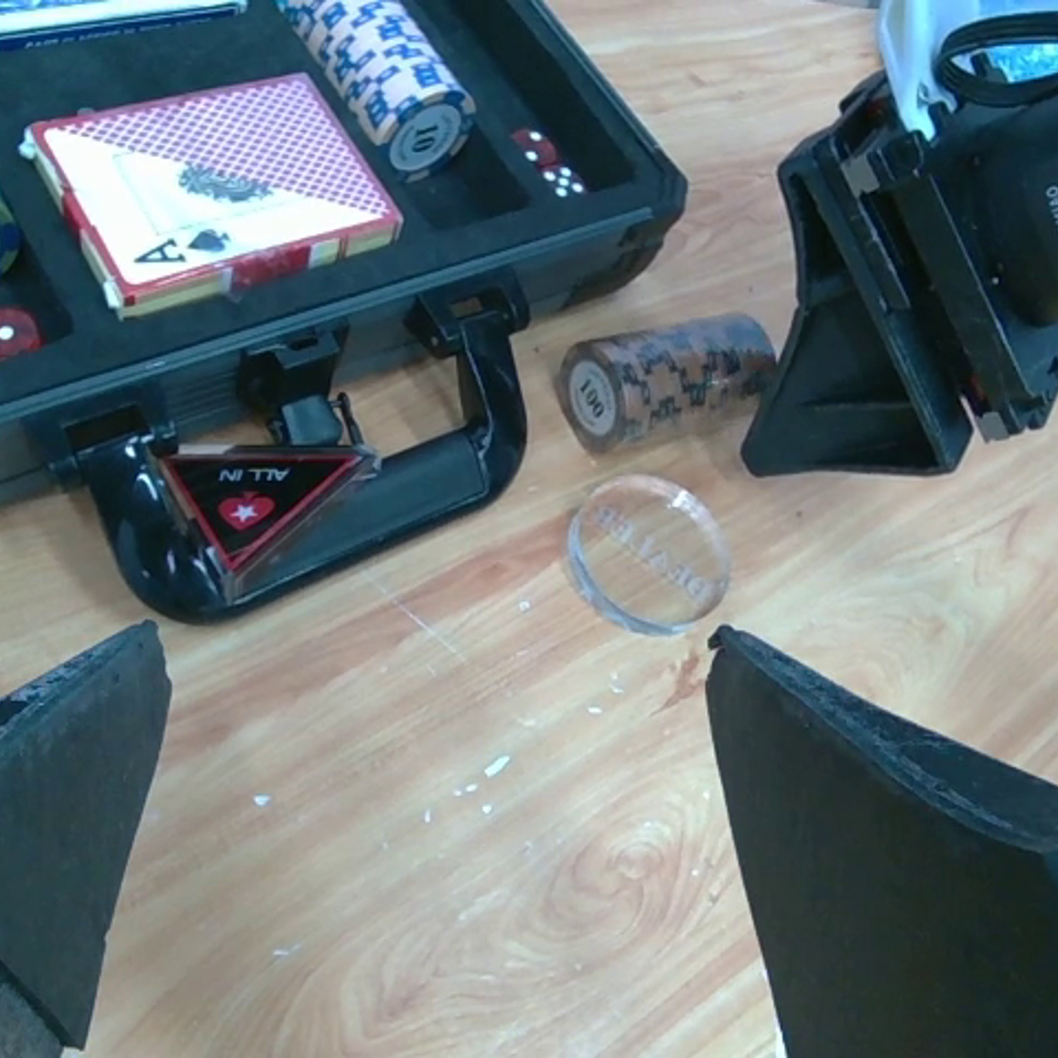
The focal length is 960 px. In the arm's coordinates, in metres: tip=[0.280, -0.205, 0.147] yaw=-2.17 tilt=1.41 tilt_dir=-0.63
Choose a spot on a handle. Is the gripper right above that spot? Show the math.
Handle: at (433, 483)
Going straight down, the gripper lands at: (328, 836)
Gap right in the picture ≈ 0.022 m
Gap up in the picture ≈ 0.103 m
Picture right, in the arm's axes = (cos(yaw), sin(yaw)) = (cos(-2.17), sin(-2.17)) = (-0.564, -0.826)
Picture up, in the arm's axes = (-sin(yaw), cos(yaw)) = (0.826, -0.564)
Move = gap right * picture right + gap up * picture up = 0.022 * (-0.564, -0.826) + 0.103 * (0.826, -0.564) = (0.073, -0.076) m
Target = tip + move = (0.280, -0.205) + (0.073, -0.076) = (0.353, -0.281) m
Distance to move = sqrt(0.073^2 + (-0.076)^2) = 0.105 m
Lined up (within 0.02 m)? 0.105 >= 0.02, so no
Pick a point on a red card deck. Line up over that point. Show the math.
Red card deck: at (219, 192)
Going straight down, the gripper lands at: (328, 836)
Gap right in the picture ≈ -0.053 m
Gap up in the picture ≈ 0.164 m
Picture right, in the arm's axes = (cos(yaw), sin(yaw)) = (cos(-2.17), sin(-2.17)) = (-0.564, -0.826)
Picture up, in the arm's axes = (-sin(yaw), cos(yaw)) = (0.826, -0.564)
Move = gap right * picture right + gap up * picture up = -0.053 * (-0.564, -0.826) + 0.164 * (0.826, -0.564) = (0.165, -0.049) m
Target = tip + move = (0.280, -0.205) + (0.165, -0.049) = (0.445, -0.254) m
Distance to move = sqrt(0.165^2 + (-0.049)^2) = 0.172 m
Lined up before moving (within 0.02 m)? 0.172 >= 0.02, so no
